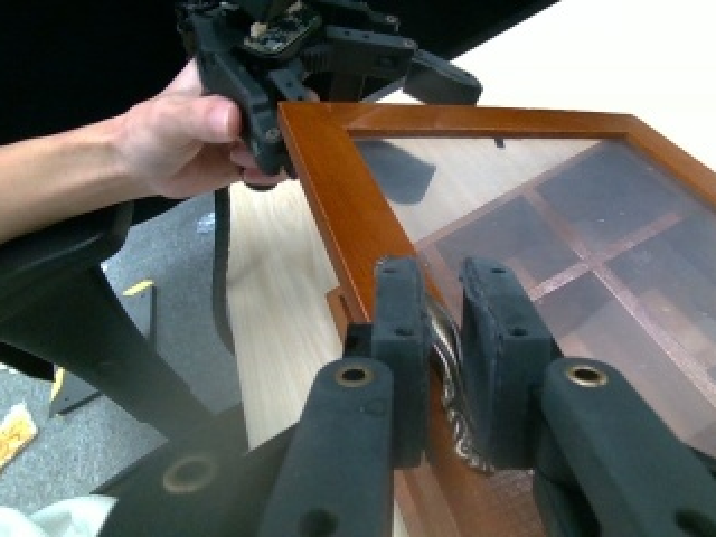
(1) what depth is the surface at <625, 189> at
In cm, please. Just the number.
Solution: 22.7
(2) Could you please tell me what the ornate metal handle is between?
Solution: The ornate metal handle is between the two black gripper fingers in the foreground.
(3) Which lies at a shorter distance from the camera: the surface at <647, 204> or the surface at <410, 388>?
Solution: surface at <410, 388>
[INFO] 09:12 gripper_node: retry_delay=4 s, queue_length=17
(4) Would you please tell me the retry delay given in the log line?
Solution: The retry delay is 4 s.
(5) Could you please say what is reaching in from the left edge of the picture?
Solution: A person's arm and hand
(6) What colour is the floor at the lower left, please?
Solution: The floor there is grey.
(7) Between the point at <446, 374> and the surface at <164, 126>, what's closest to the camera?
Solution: point at <446, 374>
